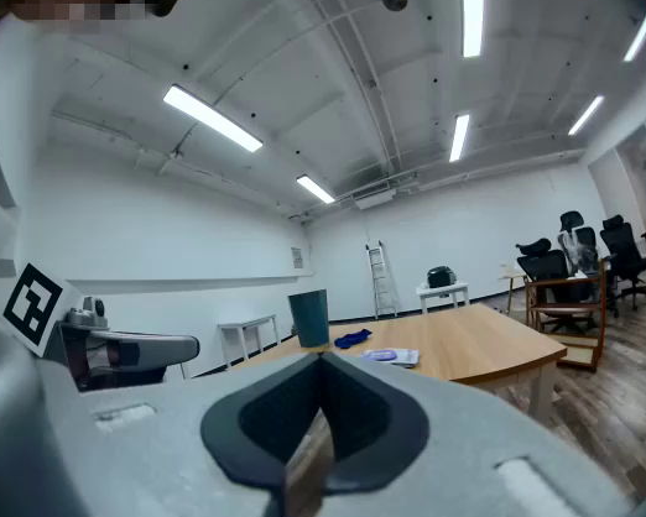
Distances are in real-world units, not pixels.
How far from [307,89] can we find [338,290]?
13.697 ft

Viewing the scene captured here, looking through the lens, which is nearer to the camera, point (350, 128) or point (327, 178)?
point (350, 128)

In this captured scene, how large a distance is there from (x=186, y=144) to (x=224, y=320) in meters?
2.69

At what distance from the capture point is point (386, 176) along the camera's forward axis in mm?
3973

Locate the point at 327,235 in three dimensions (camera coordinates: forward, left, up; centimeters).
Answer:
(510.7, -12.0, 63.0)

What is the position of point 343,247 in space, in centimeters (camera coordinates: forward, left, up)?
(486.0, -53.5, 27.5)

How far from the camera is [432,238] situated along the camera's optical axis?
12.610ft

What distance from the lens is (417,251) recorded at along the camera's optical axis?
3981 mm

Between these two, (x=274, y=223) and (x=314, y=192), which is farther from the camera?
(x=274, y=223)

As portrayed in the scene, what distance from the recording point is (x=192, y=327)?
7.163 feet

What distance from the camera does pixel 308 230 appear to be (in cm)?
539.3

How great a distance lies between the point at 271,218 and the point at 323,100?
105.58 inches

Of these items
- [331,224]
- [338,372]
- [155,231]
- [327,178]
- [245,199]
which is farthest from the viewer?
[331,224]

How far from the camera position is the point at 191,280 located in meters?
2.34

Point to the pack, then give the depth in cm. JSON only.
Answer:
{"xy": [390, 358], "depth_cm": 52.2}

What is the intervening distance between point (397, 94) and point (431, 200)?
8.202 ft

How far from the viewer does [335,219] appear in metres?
5.04

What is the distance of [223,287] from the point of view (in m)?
2.79
